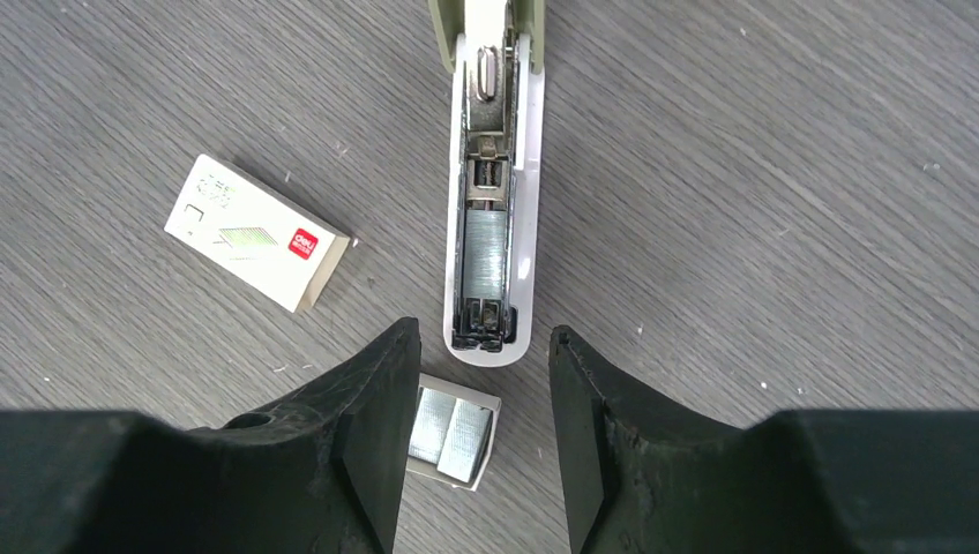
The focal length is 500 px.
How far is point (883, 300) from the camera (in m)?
0.161
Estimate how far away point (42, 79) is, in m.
0.189
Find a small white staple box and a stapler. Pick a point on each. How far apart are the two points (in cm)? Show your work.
Small white staple box: at (236, 222), depth ≈ 16.7 cm
Stapler: at (487, 29), depth ≈ 12.5 cm
Gap in the image plane ≈ 9.6 cm
Depth gap = 16.7 - 12.5 = 4.2 cm
Distance = √(gap in the image plane² + depth gap²) = √(9.6² + 4.2²) = 10.5 cm
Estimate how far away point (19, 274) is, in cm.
19.6
